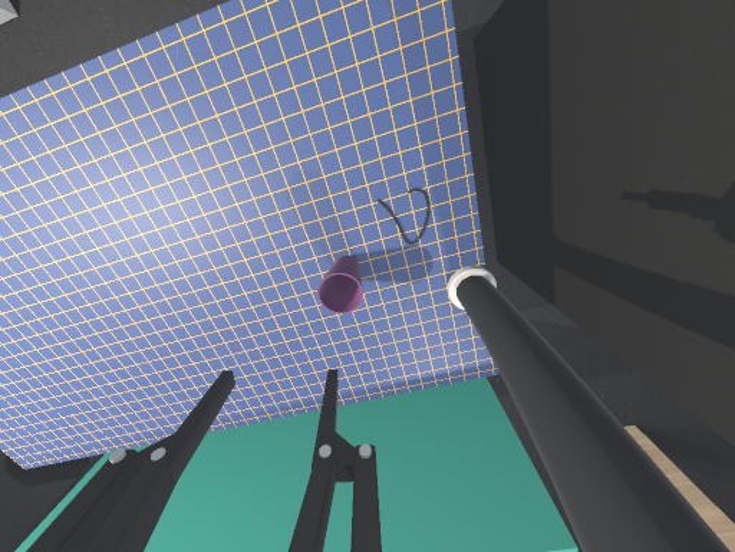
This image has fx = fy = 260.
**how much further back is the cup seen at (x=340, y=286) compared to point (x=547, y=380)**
It's 24.4 centimetres farther away.

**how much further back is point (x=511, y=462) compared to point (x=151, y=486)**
It's 49.8 centimetres farther away.

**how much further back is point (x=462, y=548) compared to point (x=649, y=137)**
It's 8.9 centimetres farther away.

